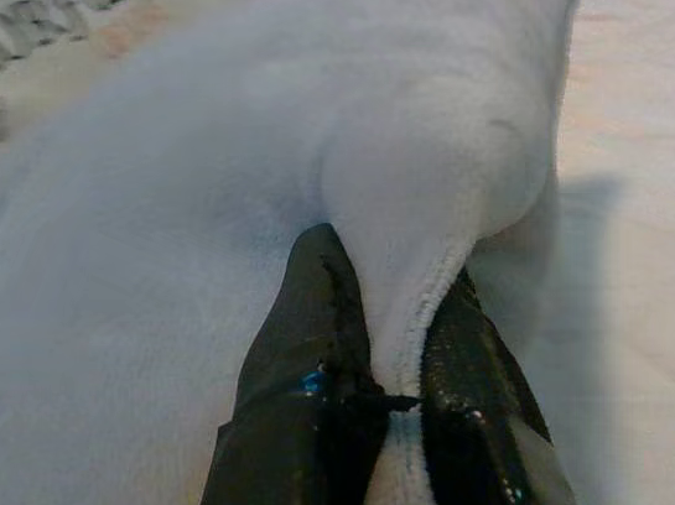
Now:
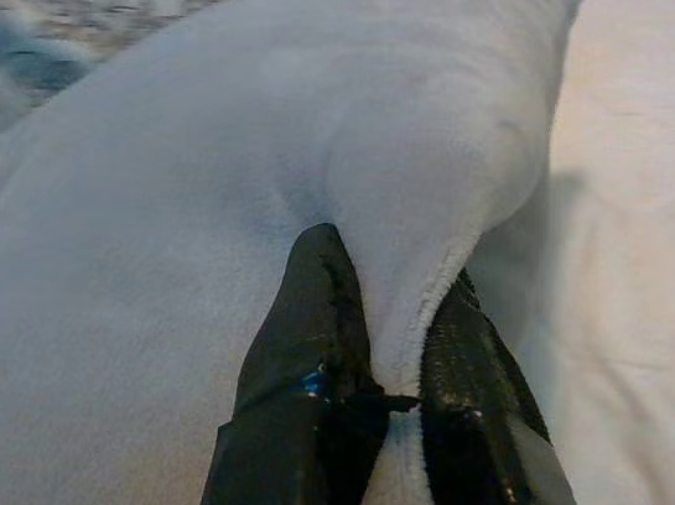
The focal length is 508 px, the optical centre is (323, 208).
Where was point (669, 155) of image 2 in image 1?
hidden
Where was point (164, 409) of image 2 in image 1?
moved
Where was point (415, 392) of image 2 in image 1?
on the gripper
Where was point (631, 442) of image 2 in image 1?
out of view
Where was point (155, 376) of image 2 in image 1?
moved
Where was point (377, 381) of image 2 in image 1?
on the gripper
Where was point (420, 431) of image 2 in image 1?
on the gripper
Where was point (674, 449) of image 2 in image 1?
out of view
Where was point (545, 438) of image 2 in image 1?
on the gripper
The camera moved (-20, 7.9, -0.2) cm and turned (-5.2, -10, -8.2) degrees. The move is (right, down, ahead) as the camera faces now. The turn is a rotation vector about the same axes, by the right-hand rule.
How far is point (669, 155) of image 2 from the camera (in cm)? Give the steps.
Match in image 1: hidden, so can't triangulate
Depth by eye ≈ 42.3 cm
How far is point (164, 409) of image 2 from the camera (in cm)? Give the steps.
Match in image 1: it moved, so can't triangulate
Depth by eye ≈ 9.0 cm
